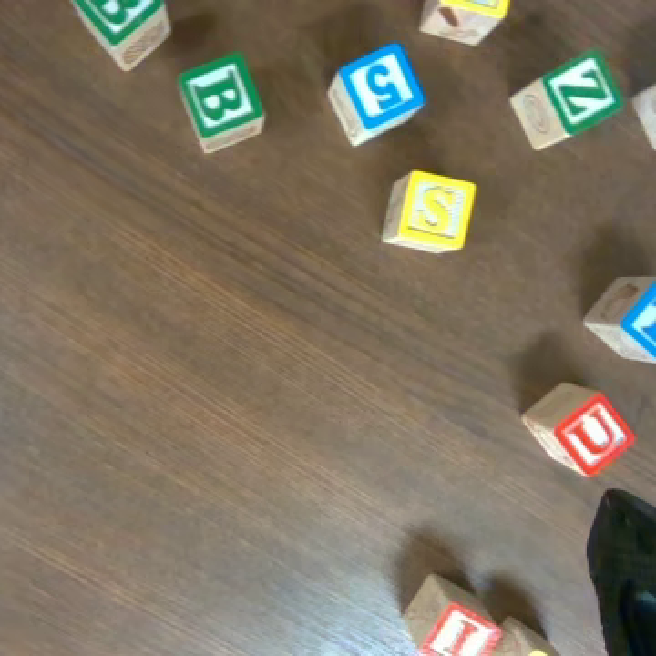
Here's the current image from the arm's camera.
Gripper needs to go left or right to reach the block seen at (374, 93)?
Right.
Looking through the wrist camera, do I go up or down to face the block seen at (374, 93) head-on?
Up.
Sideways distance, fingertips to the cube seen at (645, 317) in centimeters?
17.8 centimeters to the right.
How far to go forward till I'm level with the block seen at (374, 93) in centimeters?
20.9 centimeters.
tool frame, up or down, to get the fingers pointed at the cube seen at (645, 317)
Down.
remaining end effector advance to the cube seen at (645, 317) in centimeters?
17.6 centimeters.
